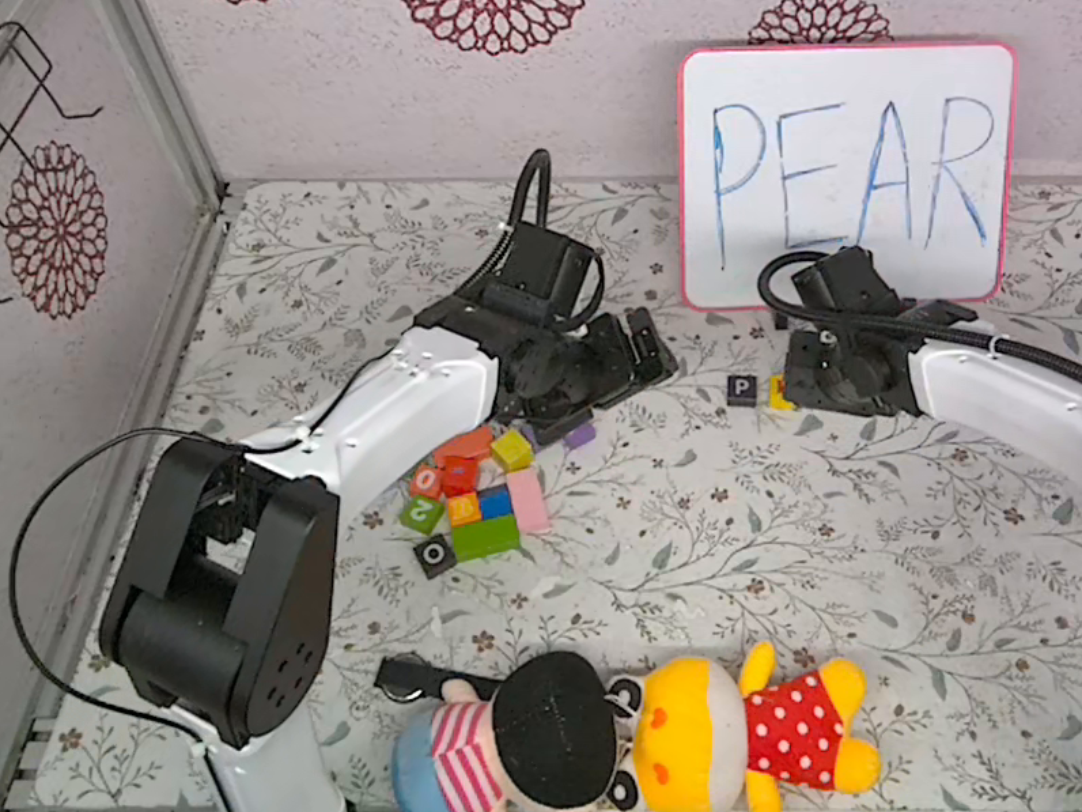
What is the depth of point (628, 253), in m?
1.173
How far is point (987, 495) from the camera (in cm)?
97.6
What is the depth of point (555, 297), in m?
0.748
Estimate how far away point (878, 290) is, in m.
0.785
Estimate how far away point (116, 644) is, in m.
0.493
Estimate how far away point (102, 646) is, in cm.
49.5
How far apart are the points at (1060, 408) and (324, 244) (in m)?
0.868
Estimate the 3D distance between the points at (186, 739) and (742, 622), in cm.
49.3
